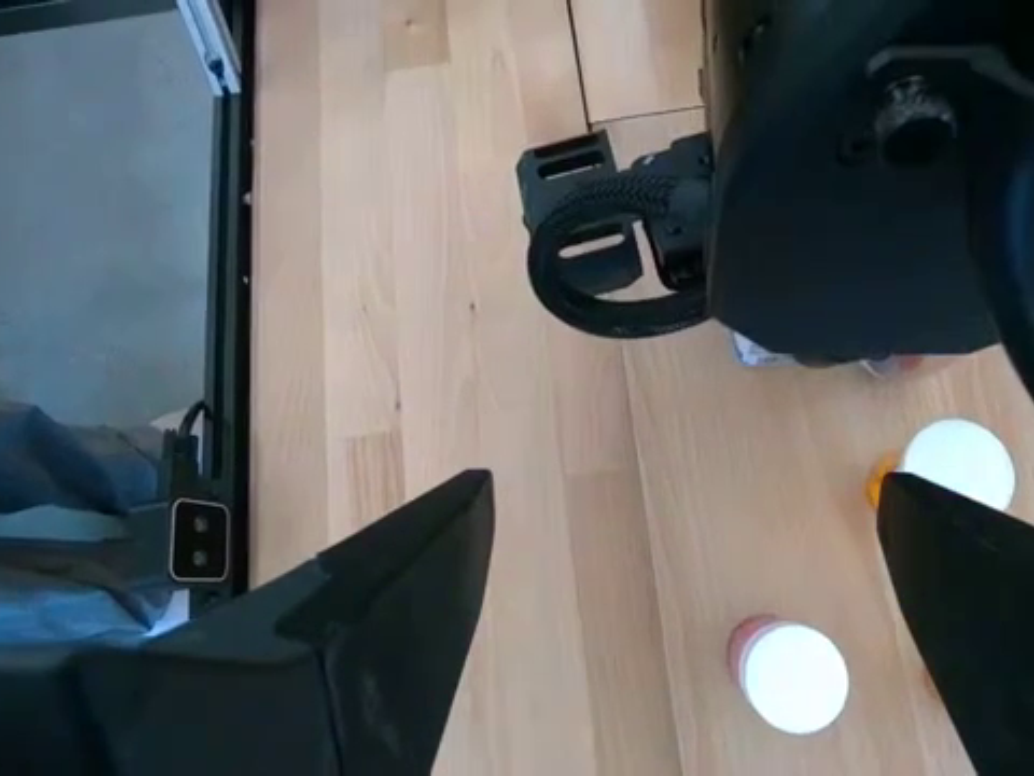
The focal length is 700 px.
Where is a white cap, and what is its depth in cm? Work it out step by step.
Pixel: (957, 455)
Endpoints: (915, 437), (1015, 478)
Size in the image = sqrt((1015 - 915)^2 + (478 - 437)^2) = 108 px
Physical size ≈ 4.3 cm
Depth = focal length * physical size / size in the image = 700 * 4.3 / 108 = 27.9 cm
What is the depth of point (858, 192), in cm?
9.7
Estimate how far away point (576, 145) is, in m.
0.24
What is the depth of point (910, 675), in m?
0.33
